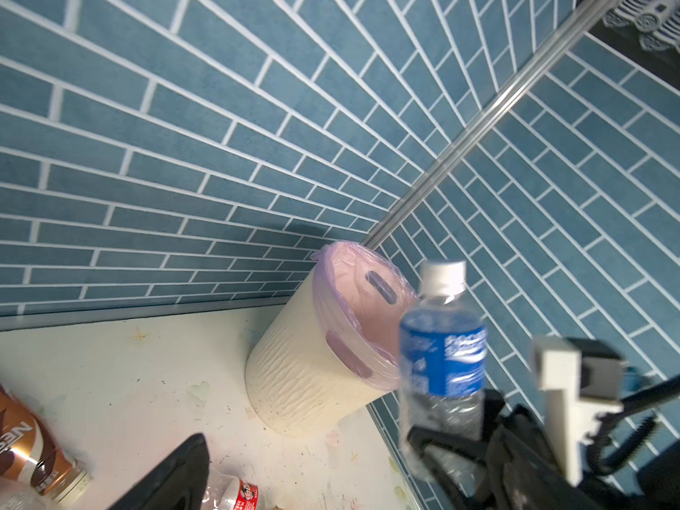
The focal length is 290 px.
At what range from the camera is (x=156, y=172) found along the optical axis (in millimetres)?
378

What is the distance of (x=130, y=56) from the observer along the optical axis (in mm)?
286

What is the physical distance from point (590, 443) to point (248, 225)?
0.52 metres

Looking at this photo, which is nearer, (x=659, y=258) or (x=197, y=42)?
(x=197, y=42)

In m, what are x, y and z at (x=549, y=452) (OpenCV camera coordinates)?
(0.145, 0.127, 0.183)

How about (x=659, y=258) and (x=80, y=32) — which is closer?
(x=80, y=32)

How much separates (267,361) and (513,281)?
1.760ft

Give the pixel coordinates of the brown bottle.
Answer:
(6, 442)

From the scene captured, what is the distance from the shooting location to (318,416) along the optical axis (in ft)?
1.61

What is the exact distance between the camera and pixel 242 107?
373 millimetres

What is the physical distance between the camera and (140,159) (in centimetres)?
35.6

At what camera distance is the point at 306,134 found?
453 millimetres

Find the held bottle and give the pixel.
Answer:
[443, 353]

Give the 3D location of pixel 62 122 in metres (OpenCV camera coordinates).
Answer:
(-0.269, -0.120, 0.295)

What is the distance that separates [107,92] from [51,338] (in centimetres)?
35.0

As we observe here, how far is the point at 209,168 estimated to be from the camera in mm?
411

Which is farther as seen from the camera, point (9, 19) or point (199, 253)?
point (199, 253)

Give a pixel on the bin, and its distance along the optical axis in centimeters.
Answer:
[303,375], 45.8 centimeters

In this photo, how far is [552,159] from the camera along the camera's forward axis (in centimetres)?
58.8

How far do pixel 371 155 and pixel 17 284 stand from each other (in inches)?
22.32
